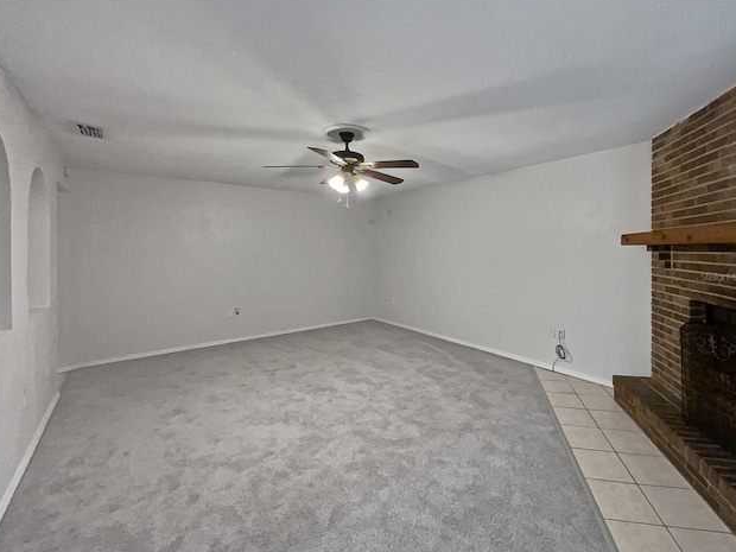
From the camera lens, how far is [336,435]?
2.57m

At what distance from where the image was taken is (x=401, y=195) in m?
5.72

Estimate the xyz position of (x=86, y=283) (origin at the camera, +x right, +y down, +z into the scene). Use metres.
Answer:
(-3.16, 0.08, 4.04)

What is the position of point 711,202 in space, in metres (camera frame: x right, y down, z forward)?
(2.26, -0.49, 2.40)

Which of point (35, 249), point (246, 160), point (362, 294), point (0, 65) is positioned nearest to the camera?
point (0, 65)

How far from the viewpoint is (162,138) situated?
2.95 meters

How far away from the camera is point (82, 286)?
4.02 m

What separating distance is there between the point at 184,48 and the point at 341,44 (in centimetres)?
73

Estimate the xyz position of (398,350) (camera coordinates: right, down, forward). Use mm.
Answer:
(384, 951, 4611)

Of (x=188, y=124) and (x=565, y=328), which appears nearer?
(x=188, y=124)

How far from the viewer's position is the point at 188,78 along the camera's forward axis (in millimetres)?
1957

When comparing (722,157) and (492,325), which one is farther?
(492,325)

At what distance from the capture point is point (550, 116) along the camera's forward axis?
2.56 metres

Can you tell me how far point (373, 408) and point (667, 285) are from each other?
2.52 meters

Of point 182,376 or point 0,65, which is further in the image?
point 182,376

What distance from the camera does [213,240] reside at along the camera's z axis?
4.87 meters

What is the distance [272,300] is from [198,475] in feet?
11.3

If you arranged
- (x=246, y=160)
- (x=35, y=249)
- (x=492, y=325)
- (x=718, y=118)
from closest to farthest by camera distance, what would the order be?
(x=718, y=118), (x=35, y=249), (x=246, y=160), (x=492, y=325)

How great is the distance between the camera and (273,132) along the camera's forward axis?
281 cm

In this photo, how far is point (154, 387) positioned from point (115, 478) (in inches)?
57.8

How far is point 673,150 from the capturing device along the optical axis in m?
2.78

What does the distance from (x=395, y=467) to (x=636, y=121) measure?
294 cm

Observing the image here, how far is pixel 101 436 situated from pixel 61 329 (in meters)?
1.91
